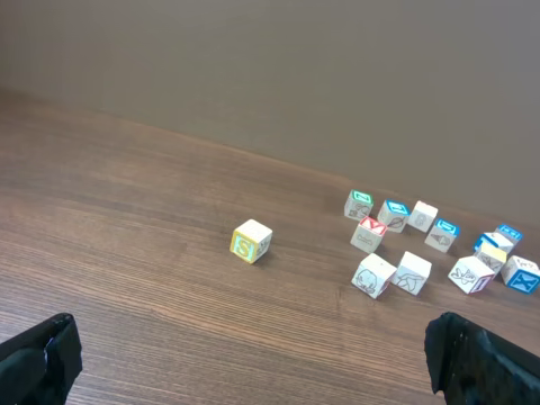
The point at (315, 44) sits 535 mm from the camera.
The distance from the camera to the point at (195, 122) is 610 mm.
The point at (98, 192) sits 416 mm from the camera.
Between the point at (120, 69) and the point at (501, 326), the object deeper in the scene is the point at (120, 69).
